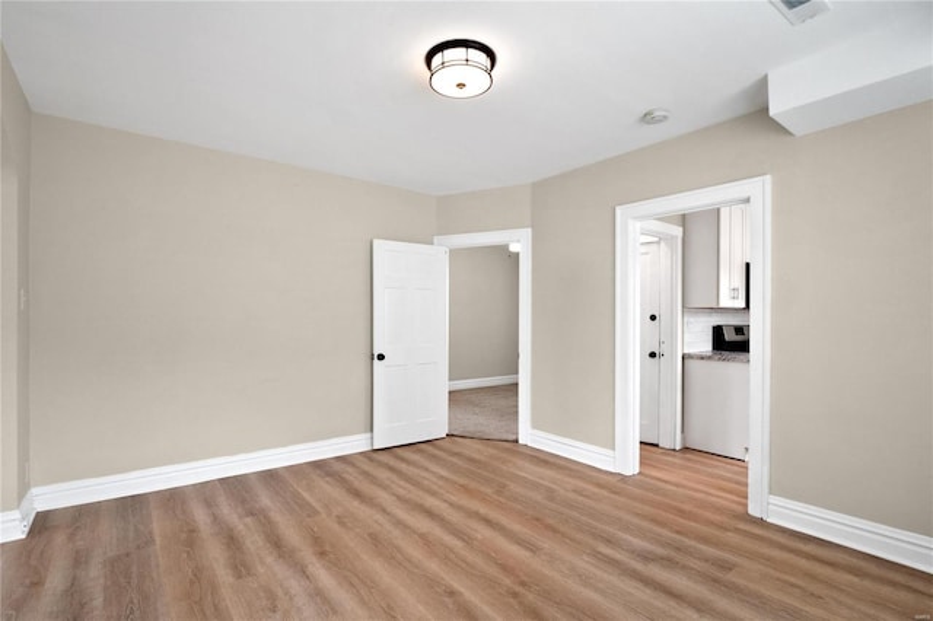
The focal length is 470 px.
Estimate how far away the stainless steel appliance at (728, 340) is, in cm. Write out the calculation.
Opposite edges: (711, 338), (749, 338)
Physical size ≈ 40.1 cm
Size in pixels = 749 − 711 = 38 px
Distance from the camera = focal length × physical size / size in pixels = 470 × 40.1 / 38 = 496.0 cm
